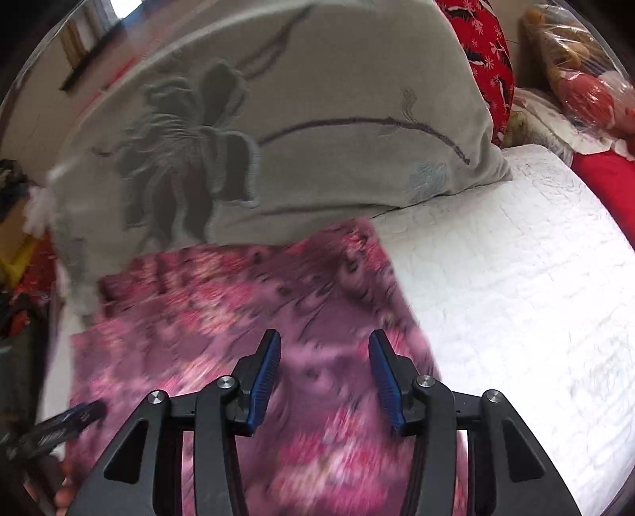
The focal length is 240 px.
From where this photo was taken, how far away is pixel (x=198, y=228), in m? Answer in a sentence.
Relative to the camera, pixel (x=198, y=228) sits at a depth of 0.179 m.
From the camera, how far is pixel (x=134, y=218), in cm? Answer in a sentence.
The z-distance from the camera to pixel (x=134, y=218) is 17.1 cm.
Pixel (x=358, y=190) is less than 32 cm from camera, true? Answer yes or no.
Yes.
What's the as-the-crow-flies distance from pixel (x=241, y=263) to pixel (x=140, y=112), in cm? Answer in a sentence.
The straight-line distance between pixel (x=241, y=263) and pixel (x=140, y=112) is 16.1 cm.
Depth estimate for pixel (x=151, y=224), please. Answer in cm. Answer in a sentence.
From the viewpoint of this photo, pixel (x=151, y=224) is 17.5 cm away.
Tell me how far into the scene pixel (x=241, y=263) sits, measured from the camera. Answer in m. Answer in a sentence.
Pixel (x=241, y=263) lies at roughly 0.184 m from the camera.
